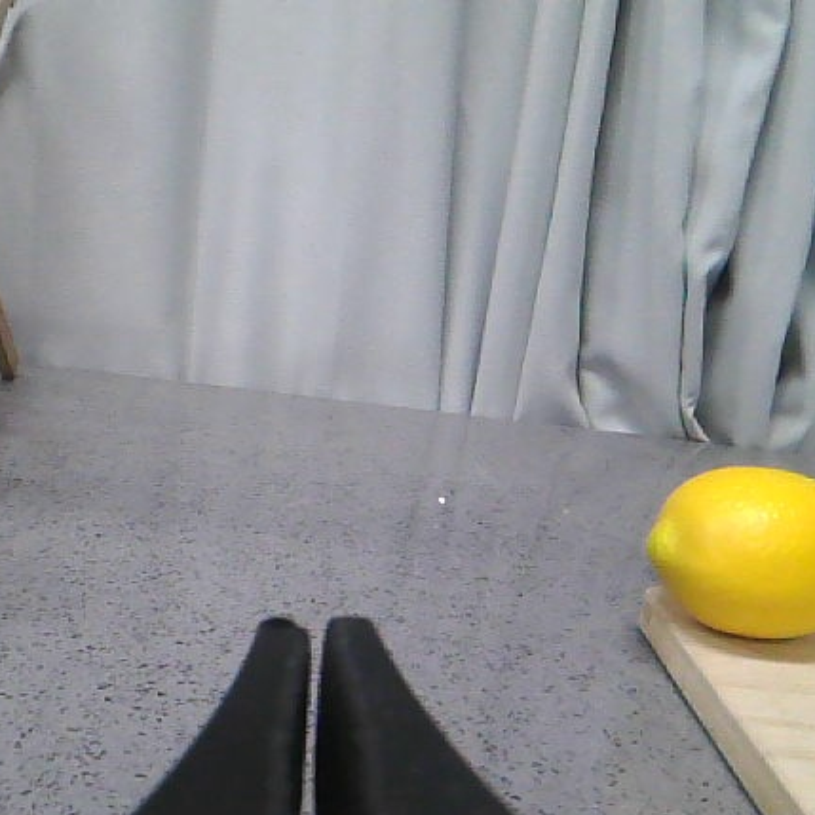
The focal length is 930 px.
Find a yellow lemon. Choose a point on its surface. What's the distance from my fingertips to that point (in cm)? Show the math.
Where the fingertips would meet: pixel (315, 683), depth ≈ 11.6 cm
Yellow lemon: pixel (770, 555), depth ≈ 32.9 cm
Forward = object depth − fingertip depth = 32.9 − 11.6 = 21.3 cm
Right of the fingertips ≈ 15.8 cm
Down from the fingertips ≈ 1.5 cm
Straight-line distance = √(forward² + right² + down²) = √(21.3² + 15.8² + 1.5²) = 26.6 cm
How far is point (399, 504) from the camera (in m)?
0.51
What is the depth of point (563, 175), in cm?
65.7
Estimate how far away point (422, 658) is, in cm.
35.5
